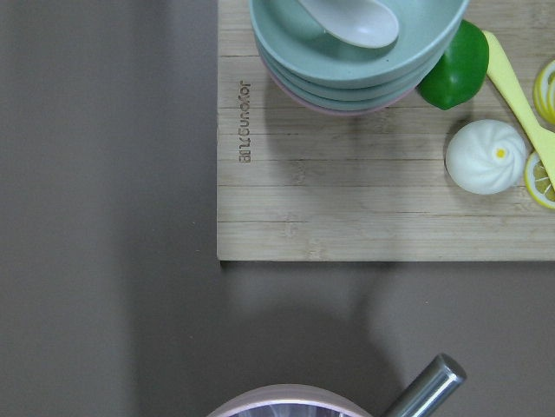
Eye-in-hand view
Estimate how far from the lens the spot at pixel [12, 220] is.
362 millimetres.
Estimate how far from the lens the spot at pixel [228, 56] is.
350 millimetres.
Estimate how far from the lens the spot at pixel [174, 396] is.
356 millimetres.
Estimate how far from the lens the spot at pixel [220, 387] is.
355 millimetres.
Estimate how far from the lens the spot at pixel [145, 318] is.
358 millimetres.
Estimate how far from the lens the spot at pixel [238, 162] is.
348 millimetres.
